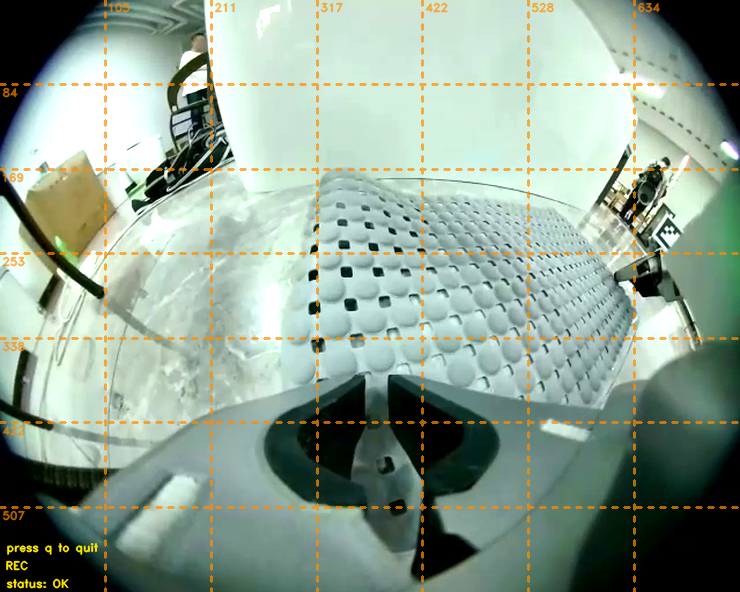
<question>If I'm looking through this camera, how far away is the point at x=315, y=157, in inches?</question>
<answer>10.0</answer>
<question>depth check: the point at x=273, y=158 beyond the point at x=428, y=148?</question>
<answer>no</answer>
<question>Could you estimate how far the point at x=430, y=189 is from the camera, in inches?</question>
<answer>11.6</answer>
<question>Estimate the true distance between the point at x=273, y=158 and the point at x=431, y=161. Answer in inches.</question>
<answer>11.8</answer>
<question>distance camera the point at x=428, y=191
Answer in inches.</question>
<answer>11.4</answer>
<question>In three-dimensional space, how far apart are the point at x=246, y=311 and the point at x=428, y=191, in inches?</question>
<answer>13.2</answer>
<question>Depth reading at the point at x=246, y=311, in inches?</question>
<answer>5.5</answer>
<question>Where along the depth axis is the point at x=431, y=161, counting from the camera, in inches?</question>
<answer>11.7</answer>
